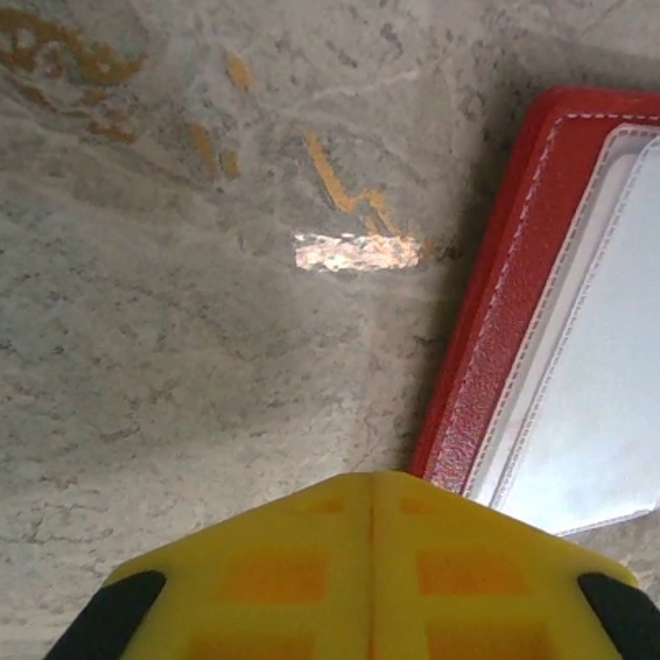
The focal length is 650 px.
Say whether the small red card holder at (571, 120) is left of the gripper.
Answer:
No
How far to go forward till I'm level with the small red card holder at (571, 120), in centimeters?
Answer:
About 1.9 cm along the axis.
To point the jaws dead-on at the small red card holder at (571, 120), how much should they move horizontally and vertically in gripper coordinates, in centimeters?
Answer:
Shift 2.7 cm right and 5.2 cm up.
